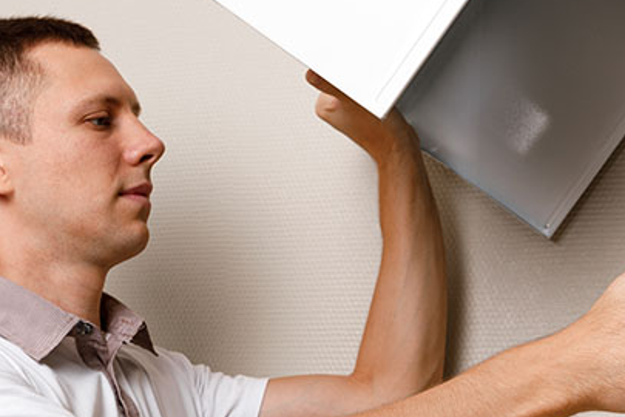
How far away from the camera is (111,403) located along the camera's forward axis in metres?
1.22

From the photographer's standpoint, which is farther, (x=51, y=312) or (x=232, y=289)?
(x=232, y=289)

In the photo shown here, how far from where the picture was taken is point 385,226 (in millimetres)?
1346

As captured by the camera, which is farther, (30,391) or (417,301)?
(417,301)

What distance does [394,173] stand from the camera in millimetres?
1327

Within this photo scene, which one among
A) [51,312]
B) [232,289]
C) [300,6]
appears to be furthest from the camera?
[232,289]

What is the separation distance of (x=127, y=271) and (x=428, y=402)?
792mm

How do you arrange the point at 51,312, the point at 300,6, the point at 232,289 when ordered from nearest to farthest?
the point at 300,6
the point at 51,312
the point at 232,289

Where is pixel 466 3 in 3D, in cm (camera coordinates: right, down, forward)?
(13, -17, 97)

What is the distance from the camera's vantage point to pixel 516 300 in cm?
134

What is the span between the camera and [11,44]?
4.42 ft

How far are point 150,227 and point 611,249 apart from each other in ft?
2.17

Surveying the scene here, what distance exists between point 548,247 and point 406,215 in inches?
6.7

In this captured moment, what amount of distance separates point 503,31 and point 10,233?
59cm

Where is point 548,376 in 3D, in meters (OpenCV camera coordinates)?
(0.19, 0.13, 0.88)

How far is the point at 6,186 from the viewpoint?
1.28 m

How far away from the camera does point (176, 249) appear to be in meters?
1.59

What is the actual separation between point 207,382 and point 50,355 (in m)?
0.24

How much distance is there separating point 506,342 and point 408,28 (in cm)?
49

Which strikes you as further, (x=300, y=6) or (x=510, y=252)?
(x=510, y=252)

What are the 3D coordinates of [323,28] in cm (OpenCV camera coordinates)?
(1, -16, 102)

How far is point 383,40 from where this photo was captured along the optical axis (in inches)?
39.1

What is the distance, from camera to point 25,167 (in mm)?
1273
